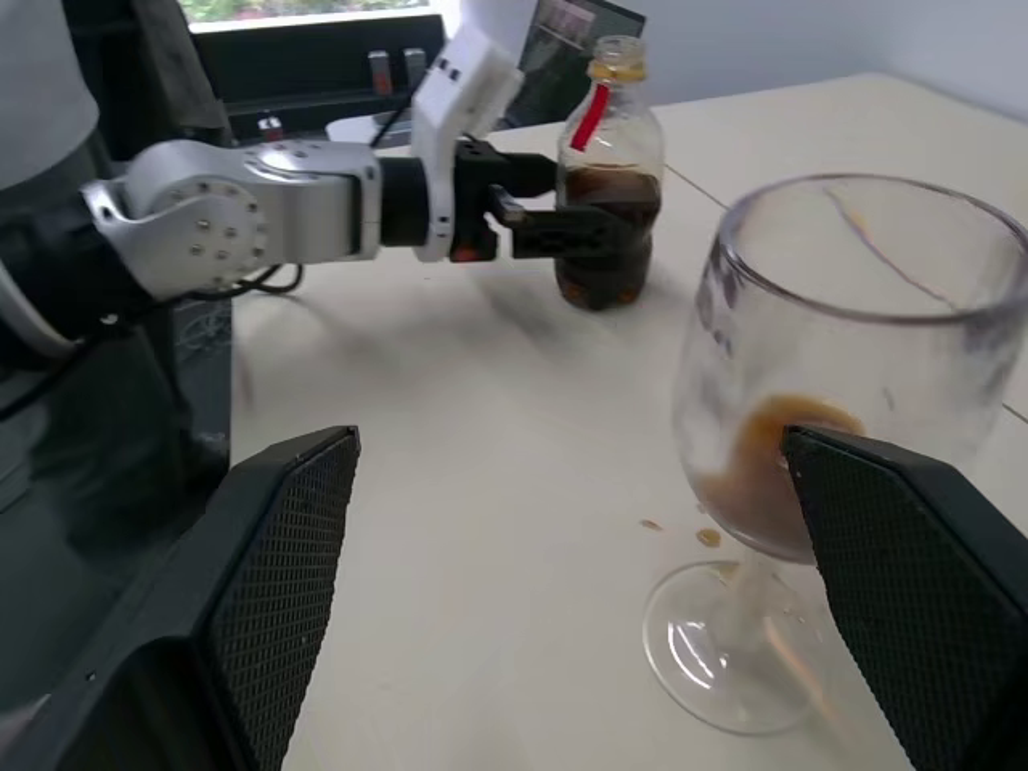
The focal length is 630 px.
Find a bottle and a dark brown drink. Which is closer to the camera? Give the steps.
Bottle: at (612, 143), depth ~ 35.0 cm
Dark brown drink: at (604, 281), depth ~ 38.8 cm
Compare the depths: 35.0 < 38.8
Closer to the camera: bottle
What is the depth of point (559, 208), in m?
0.38
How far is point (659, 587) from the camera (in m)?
0.25
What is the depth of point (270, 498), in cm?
7.1
